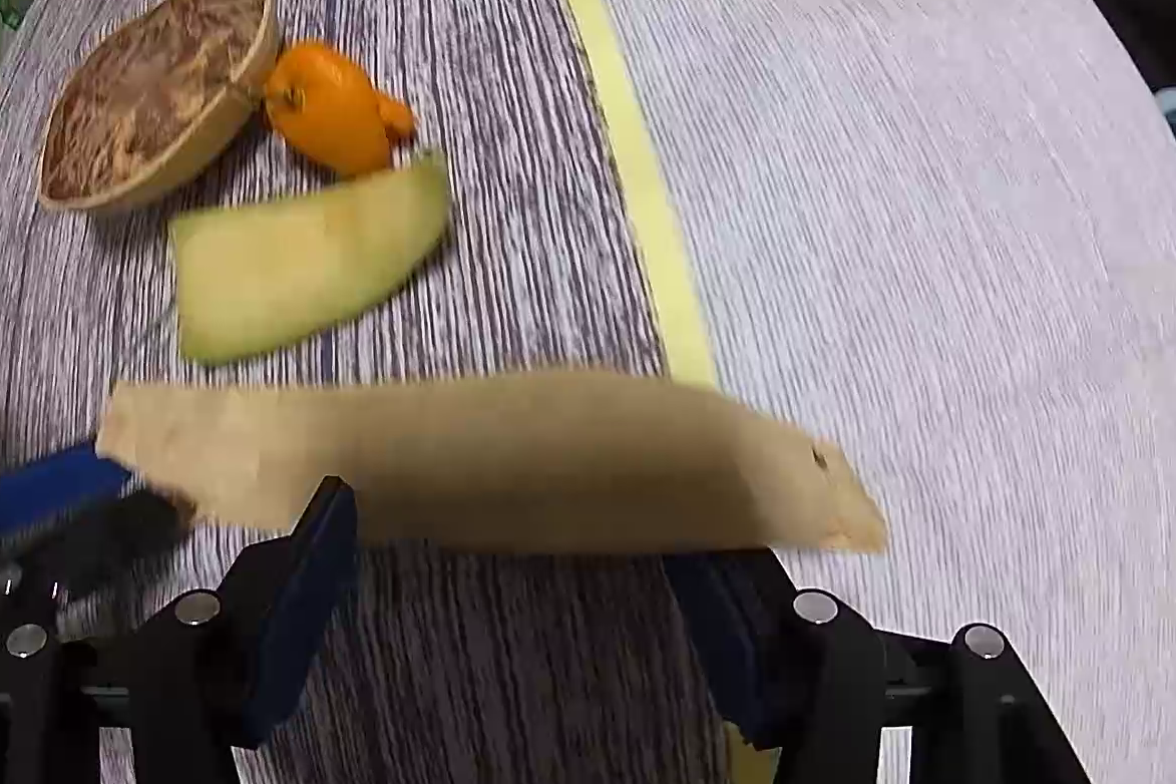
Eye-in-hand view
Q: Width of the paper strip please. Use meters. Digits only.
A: 0.039
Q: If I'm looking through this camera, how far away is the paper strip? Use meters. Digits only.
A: 0.122
